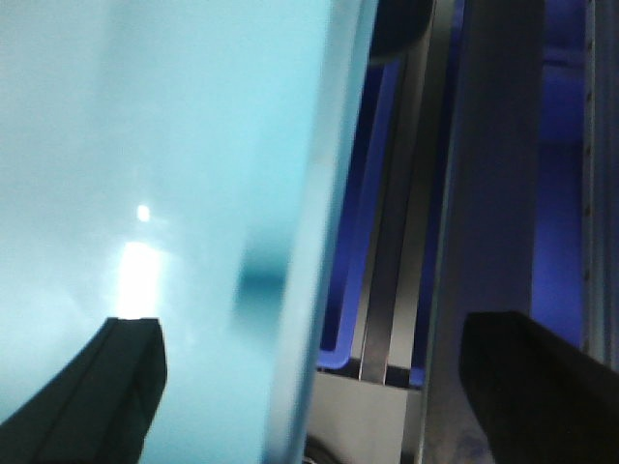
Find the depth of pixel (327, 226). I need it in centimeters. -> ~11.6 cm.
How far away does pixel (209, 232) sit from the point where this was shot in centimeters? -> ~19.6 cm.
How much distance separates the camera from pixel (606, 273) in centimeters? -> ~26.8 cm.
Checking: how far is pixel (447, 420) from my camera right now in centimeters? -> ~21.2 cm.
